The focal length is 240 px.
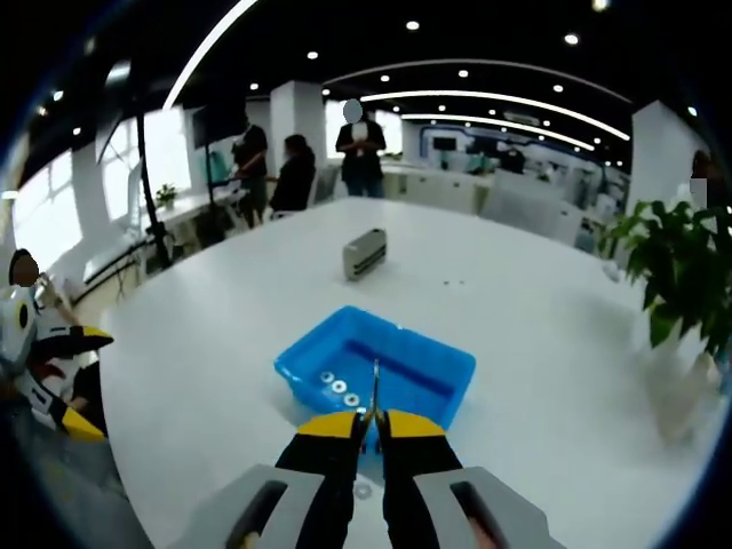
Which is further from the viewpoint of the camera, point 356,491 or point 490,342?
point 490,342

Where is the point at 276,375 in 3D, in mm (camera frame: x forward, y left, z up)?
(268, 114, -103)

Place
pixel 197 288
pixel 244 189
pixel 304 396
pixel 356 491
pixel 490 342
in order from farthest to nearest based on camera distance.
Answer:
pixel 244 189 > pixel 197 288 > pixel 490 342 > pixel 304 396 > pixel 356 491

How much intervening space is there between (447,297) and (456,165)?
4937 mm

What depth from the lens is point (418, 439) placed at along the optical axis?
0.250 feet

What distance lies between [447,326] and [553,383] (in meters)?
0.18

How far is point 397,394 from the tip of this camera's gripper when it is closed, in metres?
0.14

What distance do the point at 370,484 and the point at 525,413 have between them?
0.607 ft

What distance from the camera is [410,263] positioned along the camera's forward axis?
514mm

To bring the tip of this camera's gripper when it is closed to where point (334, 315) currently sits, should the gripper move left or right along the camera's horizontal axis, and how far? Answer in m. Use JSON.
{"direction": "left", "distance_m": 0.046}

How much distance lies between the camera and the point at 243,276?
0.48 meters

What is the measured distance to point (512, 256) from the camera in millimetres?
555

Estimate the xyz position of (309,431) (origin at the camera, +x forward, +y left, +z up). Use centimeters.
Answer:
(7.7, 2.2, -5.2)

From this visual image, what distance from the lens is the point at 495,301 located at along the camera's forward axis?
39.2cm

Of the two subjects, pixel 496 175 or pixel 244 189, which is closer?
pixel 496 175

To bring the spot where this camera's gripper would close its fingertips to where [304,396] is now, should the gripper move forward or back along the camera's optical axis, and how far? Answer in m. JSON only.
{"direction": "forward", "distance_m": 0.089}

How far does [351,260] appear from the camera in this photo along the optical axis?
16.80 inches

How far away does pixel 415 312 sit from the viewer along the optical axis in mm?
370

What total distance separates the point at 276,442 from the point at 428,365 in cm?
18.2

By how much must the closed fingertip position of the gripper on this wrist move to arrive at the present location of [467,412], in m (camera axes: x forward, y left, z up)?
(0.097, -0.101, -0.068)

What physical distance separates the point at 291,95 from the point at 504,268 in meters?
3.58

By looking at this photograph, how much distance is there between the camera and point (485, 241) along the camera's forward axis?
63.3cm

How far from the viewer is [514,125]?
3400mm

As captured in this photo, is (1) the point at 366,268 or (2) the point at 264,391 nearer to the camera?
(2) the point at 264,391

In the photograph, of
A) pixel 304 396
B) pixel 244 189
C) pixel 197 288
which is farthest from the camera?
pixel 244 189

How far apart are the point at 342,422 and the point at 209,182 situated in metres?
1.80

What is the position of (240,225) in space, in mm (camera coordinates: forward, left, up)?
(1990, 1213, 615)
